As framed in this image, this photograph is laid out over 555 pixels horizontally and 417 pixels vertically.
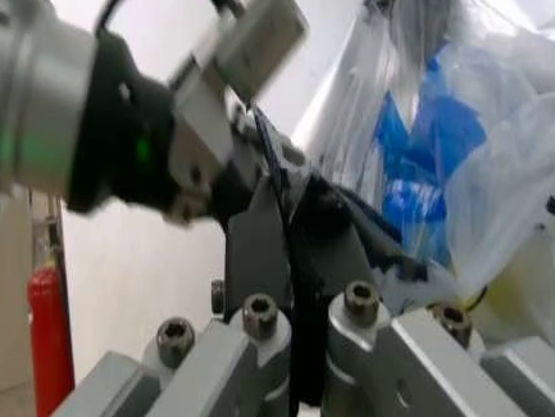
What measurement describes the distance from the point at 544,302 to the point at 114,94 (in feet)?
1.005

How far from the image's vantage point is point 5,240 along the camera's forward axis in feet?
5.828

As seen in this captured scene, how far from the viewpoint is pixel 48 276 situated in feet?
2.916

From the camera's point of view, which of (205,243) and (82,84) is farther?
(205,243)

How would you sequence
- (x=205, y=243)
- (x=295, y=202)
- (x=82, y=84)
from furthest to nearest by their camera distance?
(x=205, y=243) > (x=82, y=84) > (x=295, y=202)

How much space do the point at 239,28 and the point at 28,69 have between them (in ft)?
0.289

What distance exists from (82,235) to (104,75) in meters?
0.718

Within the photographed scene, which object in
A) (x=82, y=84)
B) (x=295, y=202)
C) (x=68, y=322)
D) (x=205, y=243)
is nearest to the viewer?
(x=295, y=202)

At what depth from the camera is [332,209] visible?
124mm

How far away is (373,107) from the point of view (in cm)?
40.3

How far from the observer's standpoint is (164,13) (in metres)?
0.638

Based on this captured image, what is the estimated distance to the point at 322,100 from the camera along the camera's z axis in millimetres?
407

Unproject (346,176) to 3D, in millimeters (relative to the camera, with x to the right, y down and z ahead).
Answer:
(65, -23, 407)

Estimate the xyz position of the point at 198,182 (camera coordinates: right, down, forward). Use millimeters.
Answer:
(-37, -9, 192)

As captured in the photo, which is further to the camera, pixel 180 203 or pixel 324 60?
pixel 324 60

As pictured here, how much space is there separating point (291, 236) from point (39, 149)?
11.5 cm

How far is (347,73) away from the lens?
404mm

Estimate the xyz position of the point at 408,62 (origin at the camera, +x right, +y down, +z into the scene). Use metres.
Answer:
(0.117, -0.099, 0.385)

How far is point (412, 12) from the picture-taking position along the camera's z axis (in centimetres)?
37.9

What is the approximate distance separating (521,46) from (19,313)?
207.0cm

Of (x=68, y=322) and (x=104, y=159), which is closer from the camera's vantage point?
(x=104, y=159)

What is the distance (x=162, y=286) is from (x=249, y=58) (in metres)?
0.521

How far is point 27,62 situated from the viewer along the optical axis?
0.153 m
